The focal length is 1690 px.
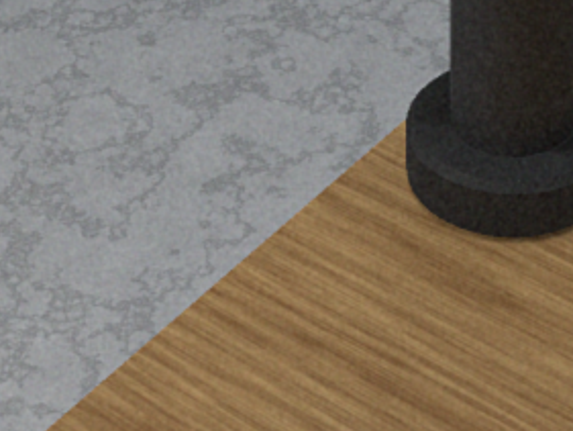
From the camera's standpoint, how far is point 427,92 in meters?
0.828

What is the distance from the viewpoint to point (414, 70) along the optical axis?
2.364 meters

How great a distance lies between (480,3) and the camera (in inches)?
29.09

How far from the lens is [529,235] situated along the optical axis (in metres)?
0.794

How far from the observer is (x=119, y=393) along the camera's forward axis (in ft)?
2.440

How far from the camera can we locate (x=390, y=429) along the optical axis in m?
0.718

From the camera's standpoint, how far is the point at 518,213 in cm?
78.4

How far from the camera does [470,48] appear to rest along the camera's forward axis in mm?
759

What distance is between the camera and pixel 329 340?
759mm
